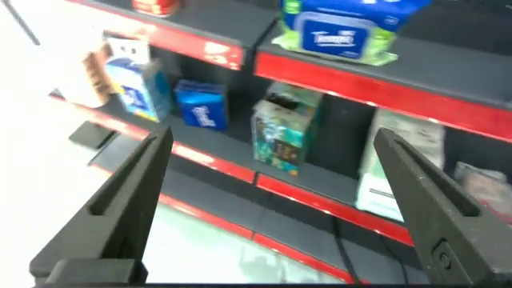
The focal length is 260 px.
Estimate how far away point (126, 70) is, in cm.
69.8
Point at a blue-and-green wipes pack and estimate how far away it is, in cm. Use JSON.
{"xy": [337, 29], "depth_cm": 36.0}
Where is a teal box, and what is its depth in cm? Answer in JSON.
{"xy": [139, 79], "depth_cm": 69.6}
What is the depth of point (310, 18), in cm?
35.9
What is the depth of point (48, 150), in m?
1.383
